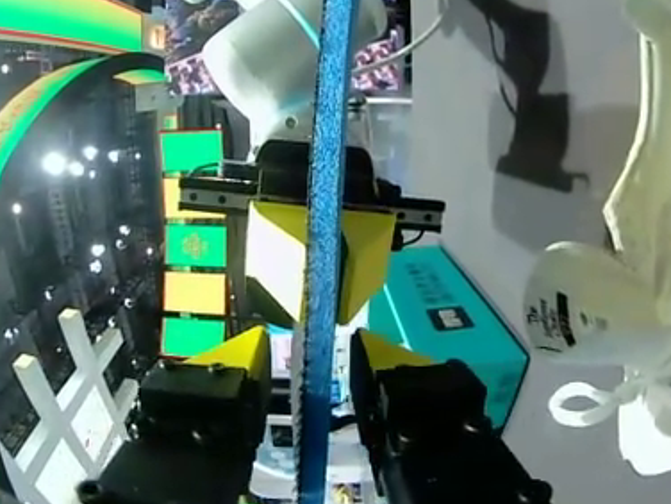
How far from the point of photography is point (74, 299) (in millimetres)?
5526

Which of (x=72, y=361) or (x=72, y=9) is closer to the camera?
(x=72, y=9)

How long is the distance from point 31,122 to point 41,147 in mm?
883

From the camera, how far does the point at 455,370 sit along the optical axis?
95 mm

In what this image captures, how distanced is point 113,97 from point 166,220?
2.86 m

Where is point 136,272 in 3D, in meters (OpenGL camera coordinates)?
(-4.247, -0.569, -7.357)

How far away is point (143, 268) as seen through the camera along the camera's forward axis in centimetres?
748.3

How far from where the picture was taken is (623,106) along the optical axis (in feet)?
0.74

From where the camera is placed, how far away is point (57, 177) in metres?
4.93

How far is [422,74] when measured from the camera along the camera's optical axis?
0.76 m

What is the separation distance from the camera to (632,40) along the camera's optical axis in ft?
0.63

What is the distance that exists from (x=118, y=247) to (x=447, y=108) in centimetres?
759.3

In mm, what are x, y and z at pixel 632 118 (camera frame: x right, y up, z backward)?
(239, 93, -218)

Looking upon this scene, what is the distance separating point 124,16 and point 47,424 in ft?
22.85

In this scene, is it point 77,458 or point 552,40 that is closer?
point 552,40

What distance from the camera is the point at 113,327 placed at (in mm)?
6361

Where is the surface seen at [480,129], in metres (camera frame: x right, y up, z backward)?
(0.219, 0.176, -0.513)

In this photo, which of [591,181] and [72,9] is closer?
[591,181]

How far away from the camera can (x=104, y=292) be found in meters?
6.36

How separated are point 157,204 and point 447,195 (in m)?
7.90

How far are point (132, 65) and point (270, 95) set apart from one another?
6.97 meters

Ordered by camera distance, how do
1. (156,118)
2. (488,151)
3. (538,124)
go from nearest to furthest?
1. (538,124)
2. (488,151)
3. (156,118)

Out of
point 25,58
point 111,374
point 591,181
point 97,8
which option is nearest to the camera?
point 591,181
